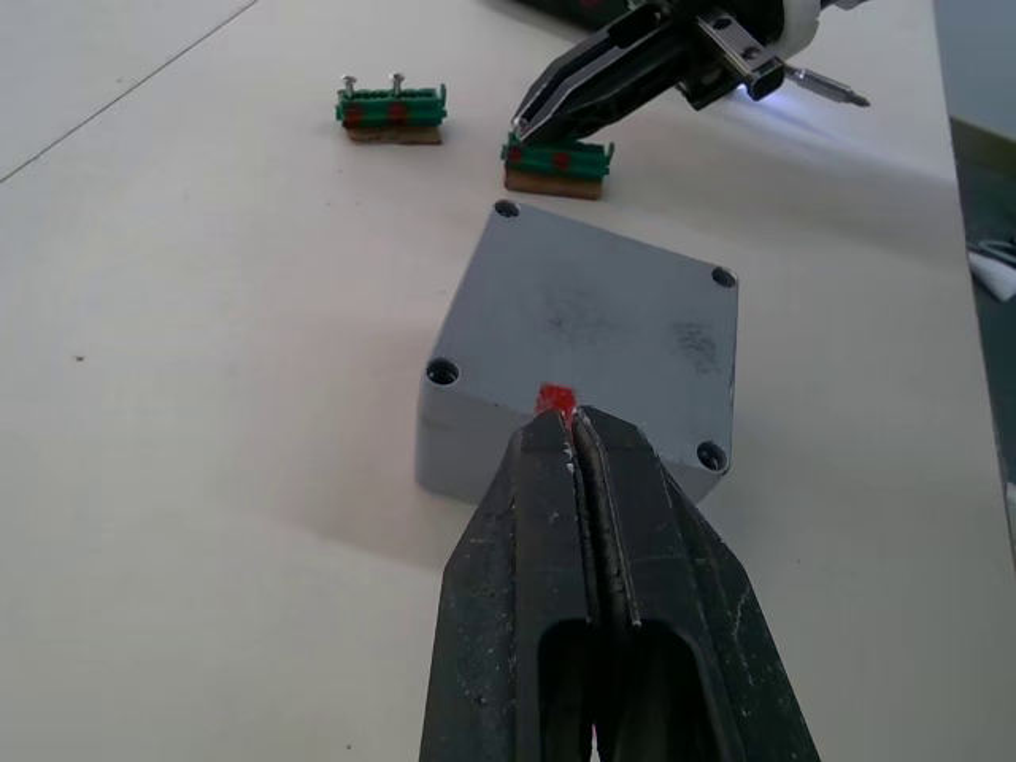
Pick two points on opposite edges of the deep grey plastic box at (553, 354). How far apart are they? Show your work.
True size ≈ 8.4 cm
Edges: (434, 349), (734, 363)
Apparent size = sqrt((734 - 434)^2 + (363 - 349)^2) = 300 px
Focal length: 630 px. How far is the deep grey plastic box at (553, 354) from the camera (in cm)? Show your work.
Depth = focal length * true size / apparent size = 630 * 8.4 / 300 = 17.6 cm
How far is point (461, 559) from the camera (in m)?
0.067
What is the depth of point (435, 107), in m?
0.268
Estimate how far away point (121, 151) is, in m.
0.243
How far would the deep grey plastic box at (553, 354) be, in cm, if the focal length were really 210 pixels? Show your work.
Depth = focal length * true size / apparent size = 210 * 8.4 / 300 = 5.9 cm
